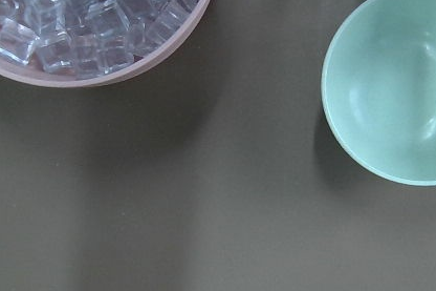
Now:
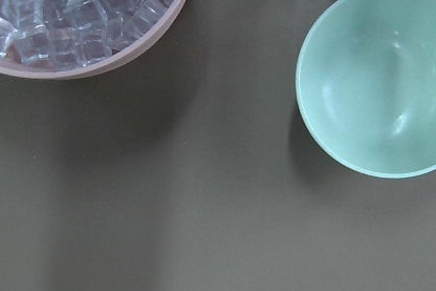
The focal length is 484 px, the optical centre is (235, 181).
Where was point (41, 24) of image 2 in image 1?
[63, 31]
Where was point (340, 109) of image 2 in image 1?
[367, 113]
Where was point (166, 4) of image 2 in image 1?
[188, 9]
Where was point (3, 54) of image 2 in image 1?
[26, 62]
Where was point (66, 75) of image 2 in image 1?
[88, 83]
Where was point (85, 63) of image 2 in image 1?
[107, 70]
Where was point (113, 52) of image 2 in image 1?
[135, 58]
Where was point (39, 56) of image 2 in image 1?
[61, 63]
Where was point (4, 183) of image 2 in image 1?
[28, 190]
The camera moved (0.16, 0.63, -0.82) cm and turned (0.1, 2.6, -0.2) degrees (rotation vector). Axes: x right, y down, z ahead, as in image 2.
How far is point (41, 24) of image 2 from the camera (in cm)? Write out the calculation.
Same point in image 1: (63, 31)
Lens distortion: small
Corrected for the turn = (63, 31) rotated by (-0.1, -2.6, 0.2) degrees = (38, 29)
Disparity in y = 29 - 24 = 5 px, too small to triangulate
Estimated depth ~ 33.9 cm
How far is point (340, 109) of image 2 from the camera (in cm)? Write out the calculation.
Same point in image 1: (367, 113)
Lens distortion: small
Corrected for the turn = (367, 113) rotated by (-0.1, -2.6, 0.2) degrees = (344, 115)
Disparity in y = 115 - 109 = 6 px, too small to triangulate
Estimated depth ~ 38.8 cm
